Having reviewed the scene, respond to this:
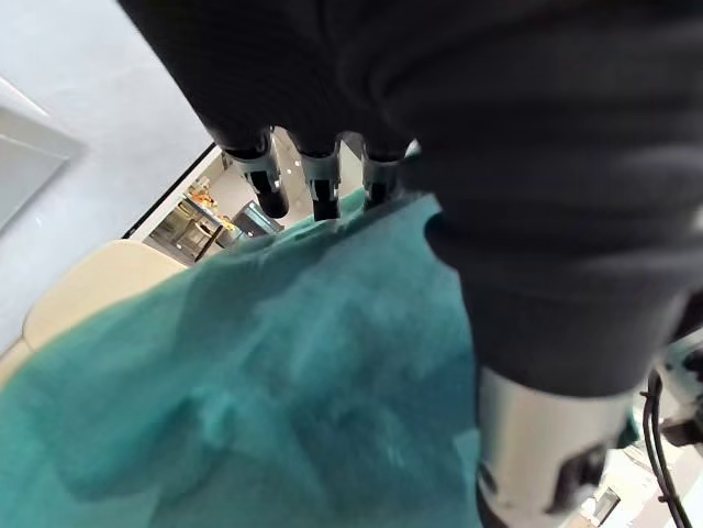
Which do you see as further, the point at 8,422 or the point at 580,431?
the point at 8,422

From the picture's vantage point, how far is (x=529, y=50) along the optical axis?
0.04 m

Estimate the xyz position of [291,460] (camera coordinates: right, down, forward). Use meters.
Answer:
(-0.029, 0.079, 0.141)

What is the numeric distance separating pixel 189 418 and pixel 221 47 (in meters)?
0.14

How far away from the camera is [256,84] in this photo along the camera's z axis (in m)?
0.08

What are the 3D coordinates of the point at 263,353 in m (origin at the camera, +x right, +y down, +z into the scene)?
(-0.044, 0.035, 0.151)

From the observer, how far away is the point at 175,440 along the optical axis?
14.6 cm

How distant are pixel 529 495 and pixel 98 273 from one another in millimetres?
464

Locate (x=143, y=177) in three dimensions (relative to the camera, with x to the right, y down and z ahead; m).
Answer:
(-0.316, -0.144, 0.484)

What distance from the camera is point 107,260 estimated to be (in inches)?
15.40

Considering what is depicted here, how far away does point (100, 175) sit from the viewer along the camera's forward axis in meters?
0.46

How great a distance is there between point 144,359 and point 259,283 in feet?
0.23

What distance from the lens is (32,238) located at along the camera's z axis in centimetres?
44.6

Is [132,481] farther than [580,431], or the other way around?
[132,481]

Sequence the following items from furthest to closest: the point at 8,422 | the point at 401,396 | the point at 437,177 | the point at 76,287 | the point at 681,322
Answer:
1. the point at 76,287
2. the point at 681,322
3. the point at 8,422
4. the point at 401,396
5. the point at 437,177

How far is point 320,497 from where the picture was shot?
133mm

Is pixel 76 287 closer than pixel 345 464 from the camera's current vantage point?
No

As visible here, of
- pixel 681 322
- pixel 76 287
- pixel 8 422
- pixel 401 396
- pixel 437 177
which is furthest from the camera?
pixel 76 287

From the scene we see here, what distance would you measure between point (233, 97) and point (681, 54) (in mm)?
93

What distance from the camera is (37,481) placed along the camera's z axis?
0.15 meters

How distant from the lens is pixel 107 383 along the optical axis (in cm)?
16.1

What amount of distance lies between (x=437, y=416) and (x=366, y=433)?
0.03 metres

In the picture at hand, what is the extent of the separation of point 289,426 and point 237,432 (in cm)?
2.4
